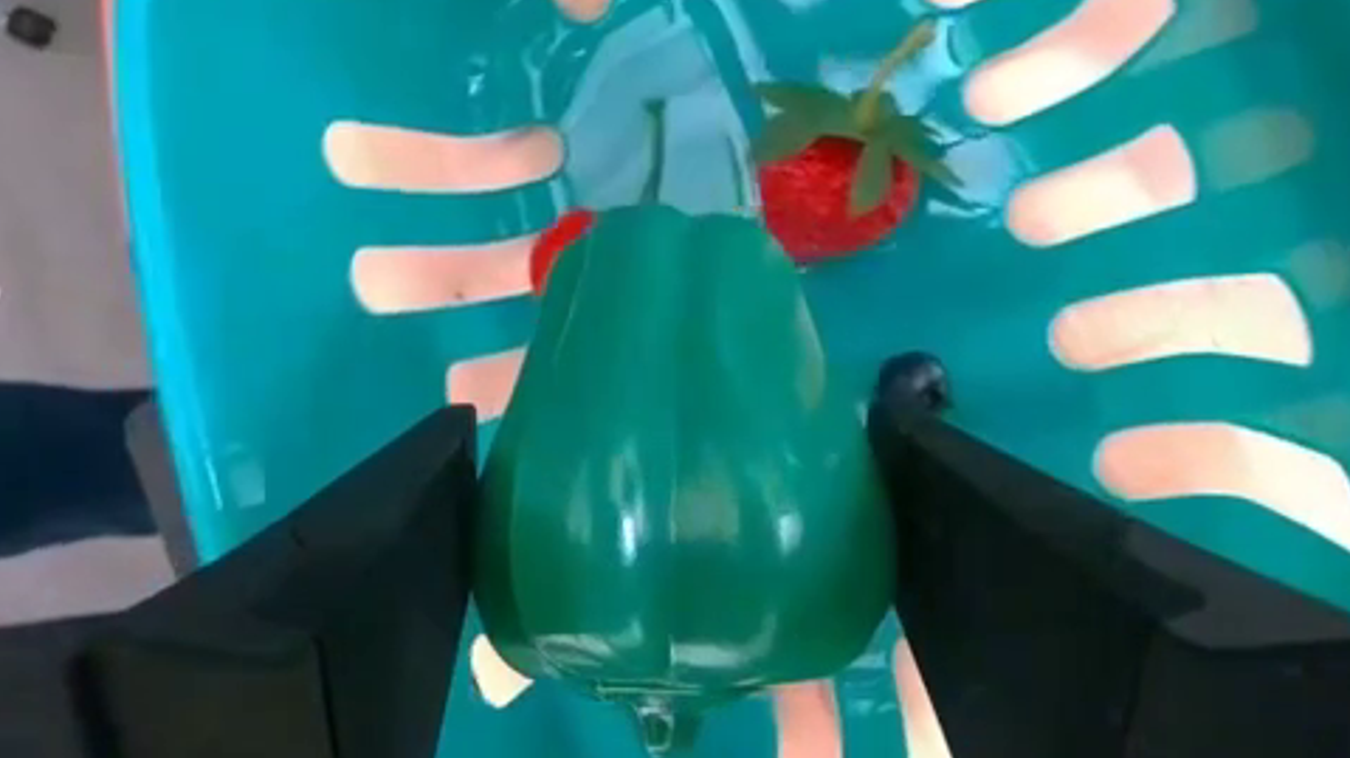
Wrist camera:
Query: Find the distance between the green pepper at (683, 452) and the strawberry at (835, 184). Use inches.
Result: Approximately 4 inches
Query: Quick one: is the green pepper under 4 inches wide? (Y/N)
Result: Y
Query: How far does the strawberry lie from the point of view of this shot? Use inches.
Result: Approximately 7 inches
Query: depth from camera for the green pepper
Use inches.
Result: Approximately 3 inches
